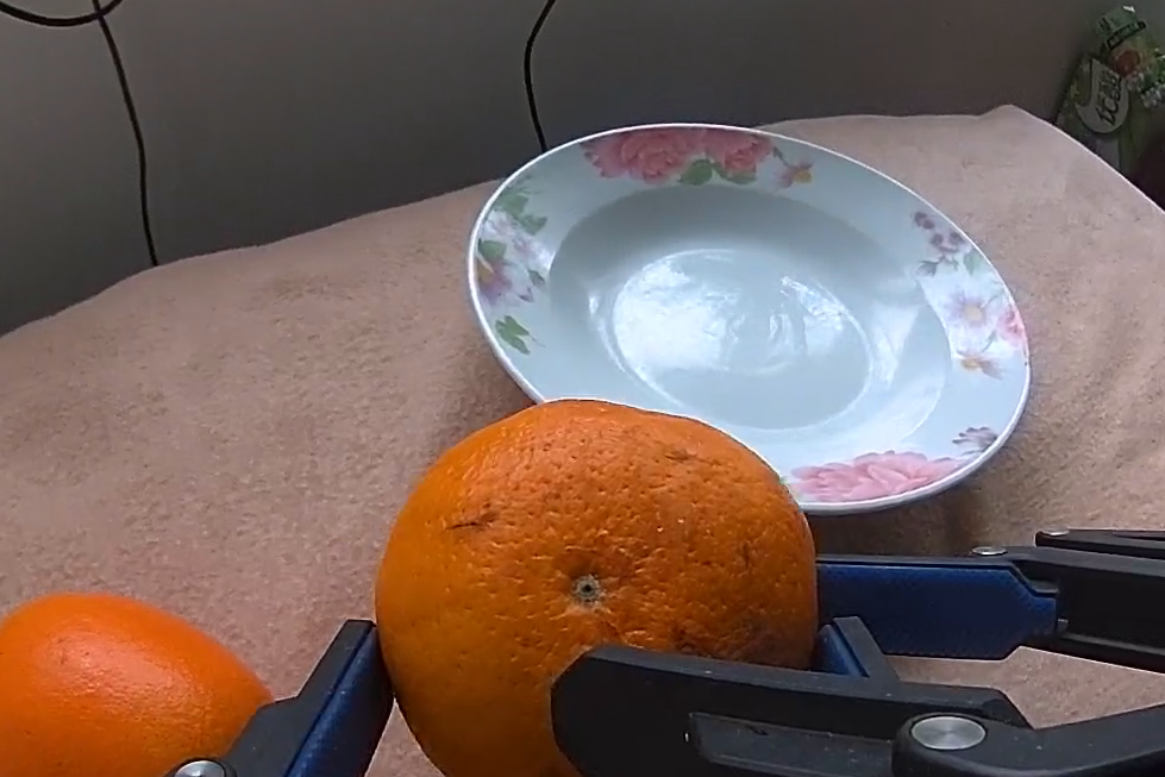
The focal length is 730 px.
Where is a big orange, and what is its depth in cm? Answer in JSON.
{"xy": [581, 525], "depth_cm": 10.1}
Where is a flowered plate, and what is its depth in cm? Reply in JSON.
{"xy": [752, 282], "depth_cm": 25.6}
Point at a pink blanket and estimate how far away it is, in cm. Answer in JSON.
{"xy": [211, 444], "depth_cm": 19.7}
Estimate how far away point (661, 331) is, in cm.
23.6
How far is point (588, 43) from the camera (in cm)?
40.8
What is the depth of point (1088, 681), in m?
0.164
